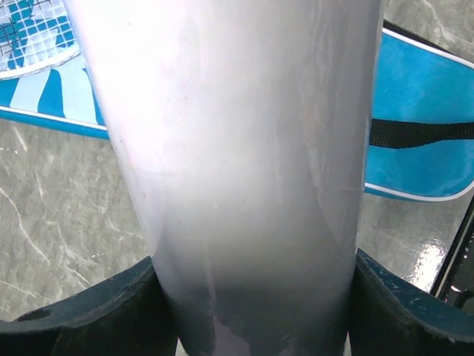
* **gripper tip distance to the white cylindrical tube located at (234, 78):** 9.8 centimeters.
